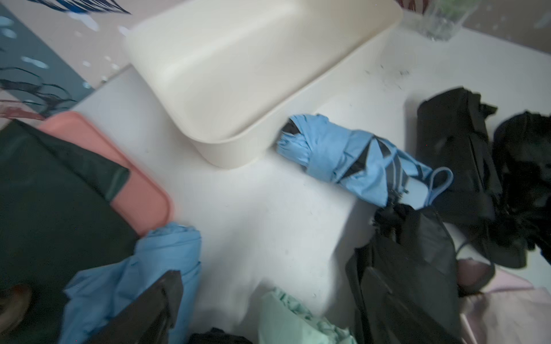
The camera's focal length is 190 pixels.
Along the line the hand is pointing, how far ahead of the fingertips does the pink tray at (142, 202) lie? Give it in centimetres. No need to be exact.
In the gripper's forward direction, the gap from the tips to the pink tray at (142, 202) measures 14cm.

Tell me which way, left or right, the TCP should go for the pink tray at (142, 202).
With the gripper as reference, the pink tray at (142, 202) sits to the left.

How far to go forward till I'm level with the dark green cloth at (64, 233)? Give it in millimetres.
The along-axis distance from the fingertips to the dark green cloth at (64, 233) works out to 105mm.

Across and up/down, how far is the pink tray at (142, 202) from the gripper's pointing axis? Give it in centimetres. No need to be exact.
To line the gripper up with the pink tray at (142, 202) in its own frame, it should move 16cm left and 6cm down.

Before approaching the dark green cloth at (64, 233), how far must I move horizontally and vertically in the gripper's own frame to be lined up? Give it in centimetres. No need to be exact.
To line the gripper up with the dark green cloth at (64, 233) in its own frame, it should move 24cm left and 8cm down.

